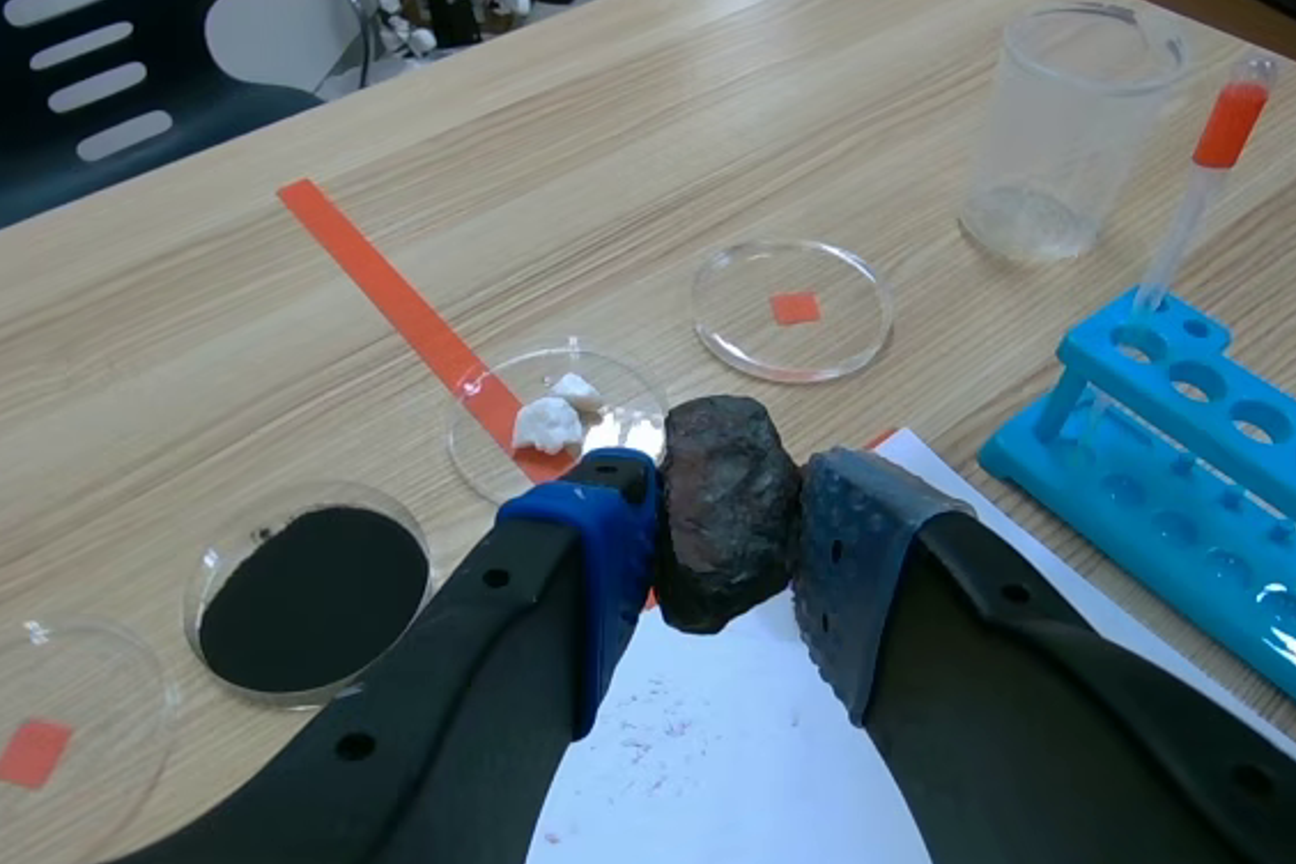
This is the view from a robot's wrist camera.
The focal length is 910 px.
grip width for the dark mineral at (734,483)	2.2 cm
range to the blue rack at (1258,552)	31.2 cm
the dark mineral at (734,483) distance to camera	14.4 cm
